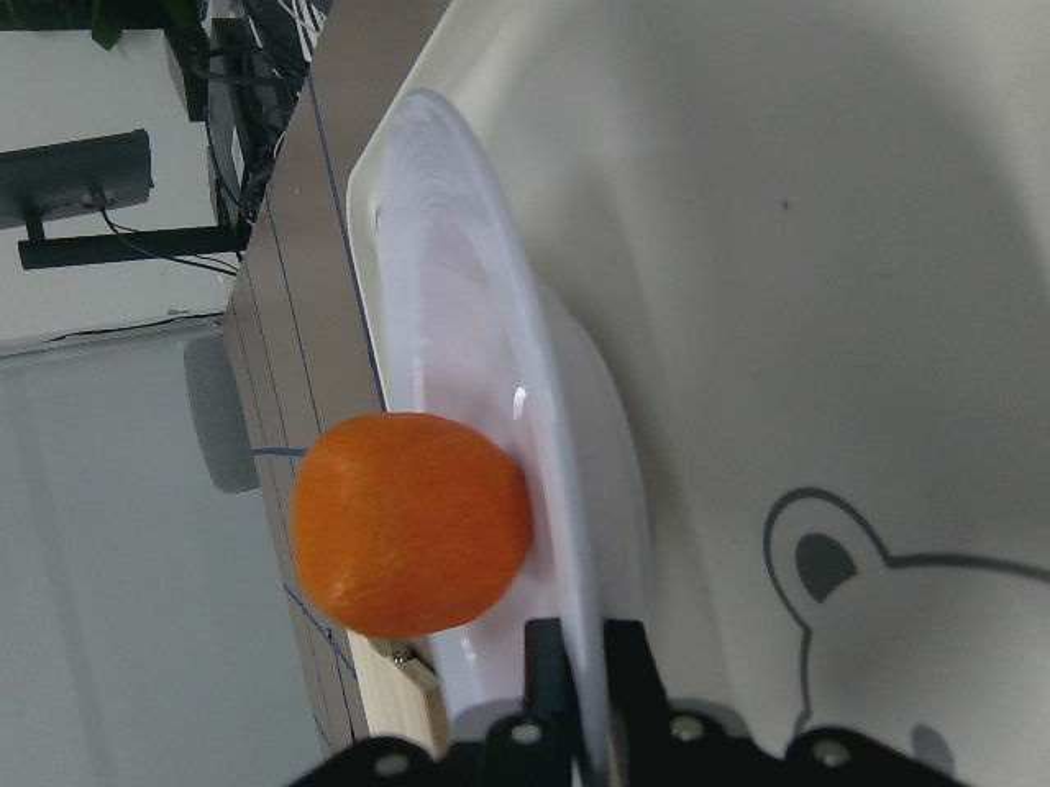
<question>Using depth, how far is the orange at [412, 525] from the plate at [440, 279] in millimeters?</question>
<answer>about 94 mm</answer>
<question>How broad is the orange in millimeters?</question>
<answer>about 61 mm</answer>
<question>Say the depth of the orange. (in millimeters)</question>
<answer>about 174 mm</answer>
